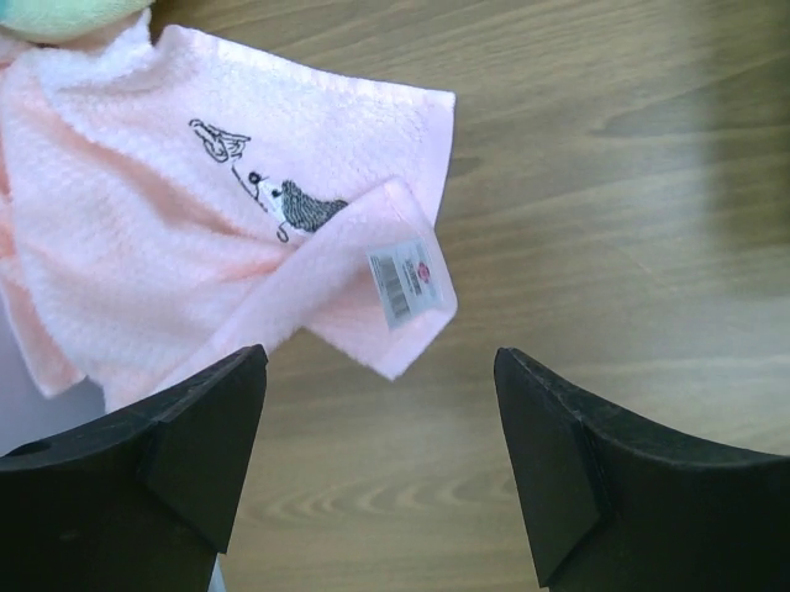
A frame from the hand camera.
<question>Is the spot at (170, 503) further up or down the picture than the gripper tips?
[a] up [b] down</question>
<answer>b</answer>
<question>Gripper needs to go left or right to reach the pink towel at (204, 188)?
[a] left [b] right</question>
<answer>a</answer>
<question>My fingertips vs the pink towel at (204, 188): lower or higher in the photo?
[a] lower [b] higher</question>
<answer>a</answer>
